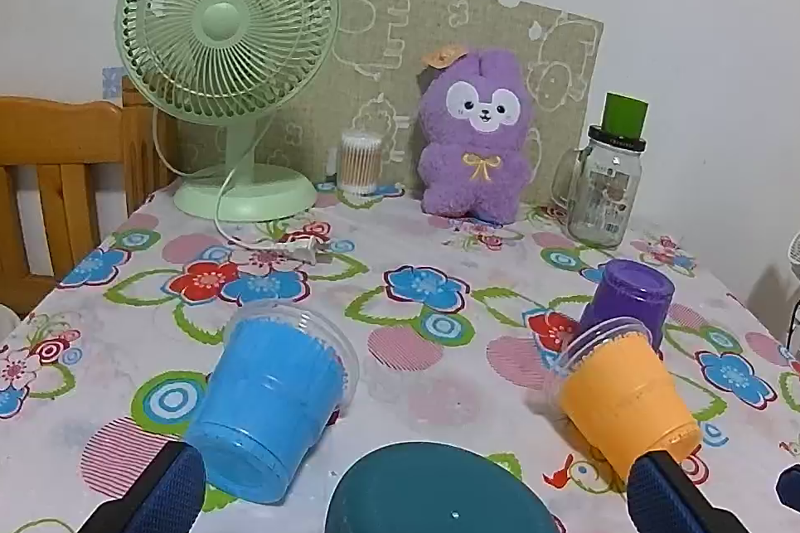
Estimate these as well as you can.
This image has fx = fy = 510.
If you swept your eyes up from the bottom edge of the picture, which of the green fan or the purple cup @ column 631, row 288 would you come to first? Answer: the purple cup
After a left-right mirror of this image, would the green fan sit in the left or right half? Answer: right
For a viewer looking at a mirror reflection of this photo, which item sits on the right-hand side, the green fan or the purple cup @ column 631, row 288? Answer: the green fan
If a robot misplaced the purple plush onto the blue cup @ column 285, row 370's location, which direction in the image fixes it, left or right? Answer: right
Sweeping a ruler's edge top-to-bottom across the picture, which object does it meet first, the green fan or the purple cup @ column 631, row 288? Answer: the green fan
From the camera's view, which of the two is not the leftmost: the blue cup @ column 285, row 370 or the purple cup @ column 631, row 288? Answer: the purple cup
